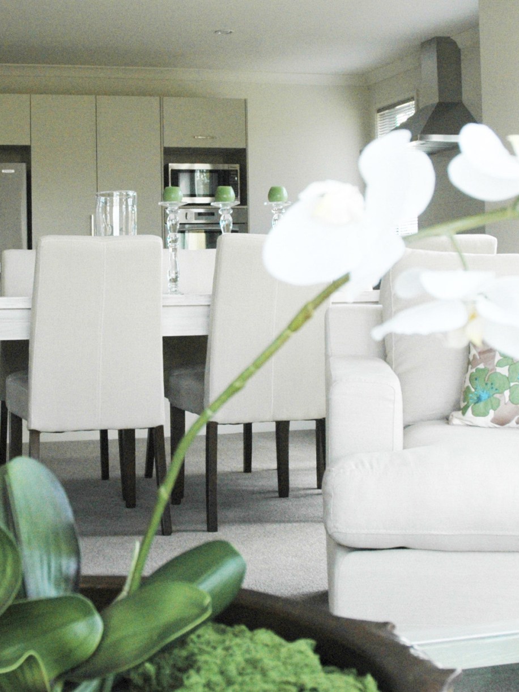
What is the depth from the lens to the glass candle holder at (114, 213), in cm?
364.6
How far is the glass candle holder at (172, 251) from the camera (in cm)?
383.8
